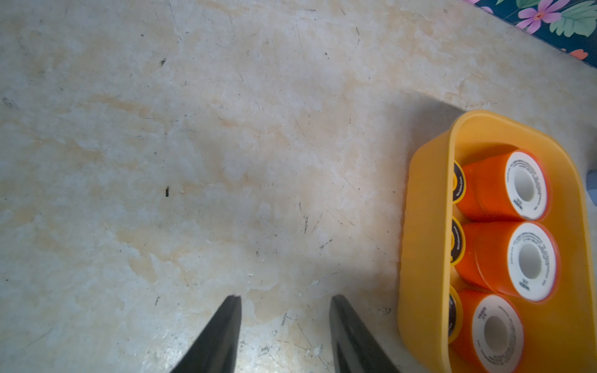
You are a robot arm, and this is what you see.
How far to the left or right of where the gripper is pointing is the white sealing tape roll at (525,179), in metres? Leave out the unit. Count right as positive.
Answer: 0.252
L/R offset to the orange-rimmed roll at (506,195) from the tips, in metres? Leave out the unit. Count right as positive.
Answer: 0.214
Given the gripper's current pointing direction, how far ahead of the fingertips is the white sealing tape roll at (525,179), in metres? Leave out the unit.
Answer: 0.139
